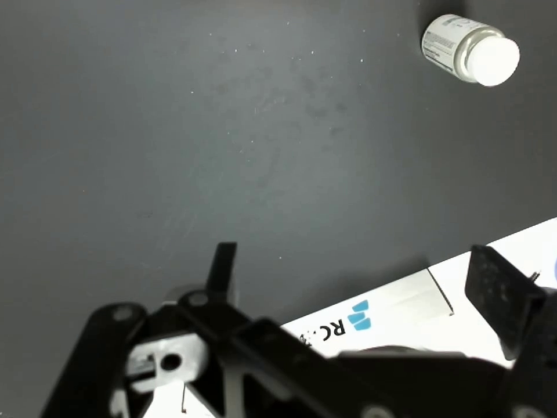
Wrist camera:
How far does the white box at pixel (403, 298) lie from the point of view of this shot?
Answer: Approximately 636 mm.
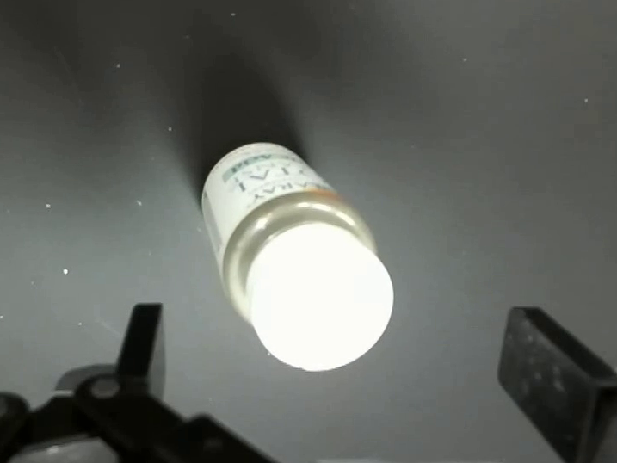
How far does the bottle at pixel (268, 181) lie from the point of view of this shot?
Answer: Approximately 212 mm.
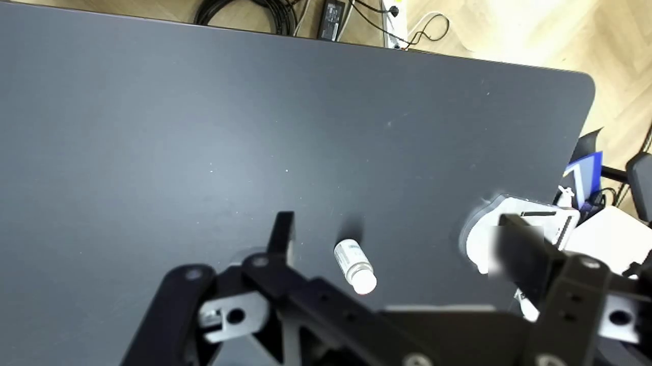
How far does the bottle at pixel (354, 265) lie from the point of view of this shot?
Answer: Approximately 647 mm.
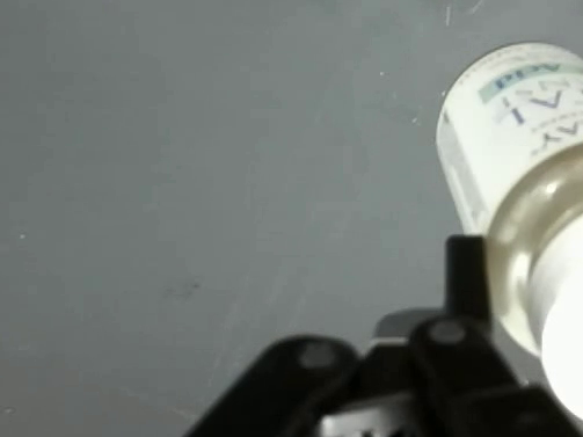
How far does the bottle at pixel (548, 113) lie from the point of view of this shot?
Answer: Approximately 166 mm.
